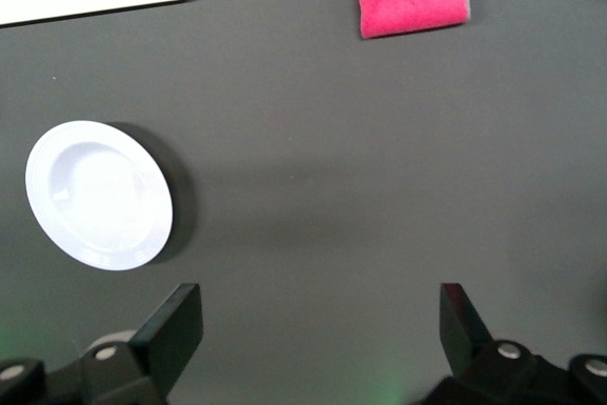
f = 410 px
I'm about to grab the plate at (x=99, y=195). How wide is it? 0.220 metres
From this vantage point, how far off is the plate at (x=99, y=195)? 0.585 metres
